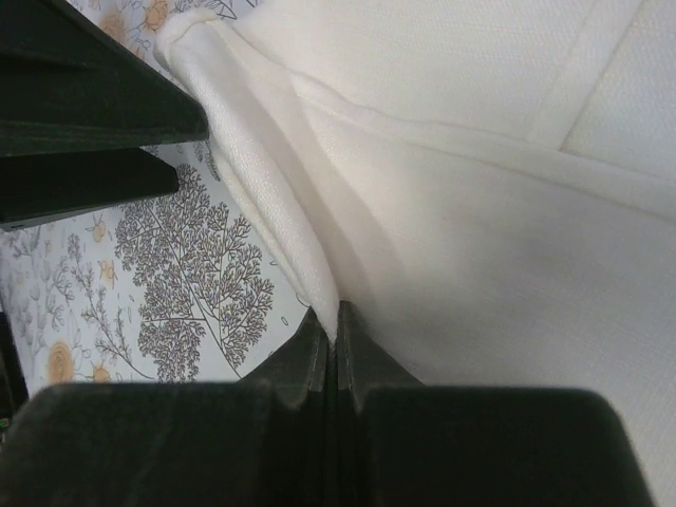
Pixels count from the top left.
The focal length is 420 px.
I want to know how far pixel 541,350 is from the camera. about 4.6 inches
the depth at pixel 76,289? about 10.9 inches
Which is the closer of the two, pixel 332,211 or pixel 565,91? pixel 565,91
